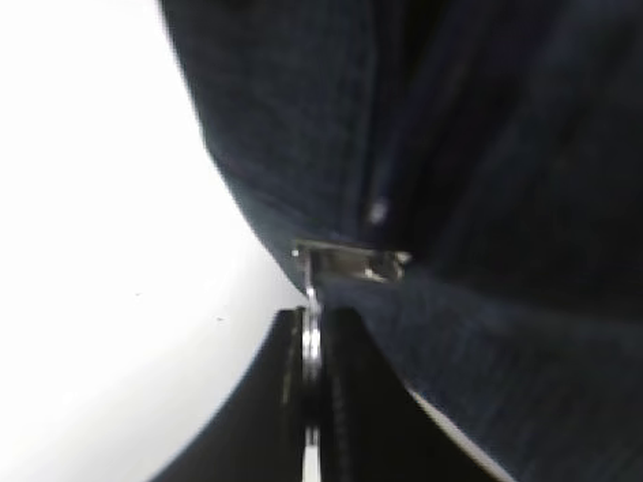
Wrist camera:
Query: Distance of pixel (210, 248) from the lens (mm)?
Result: 215 mm
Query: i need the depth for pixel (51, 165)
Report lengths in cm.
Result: 24.4 cm
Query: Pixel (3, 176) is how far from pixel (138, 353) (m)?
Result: 0.095 m
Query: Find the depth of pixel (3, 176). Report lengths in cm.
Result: 24.6 cm
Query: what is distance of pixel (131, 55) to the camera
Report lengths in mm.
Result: 263 mm
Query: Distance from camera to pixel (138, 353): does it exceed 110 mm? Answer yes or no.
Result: yes
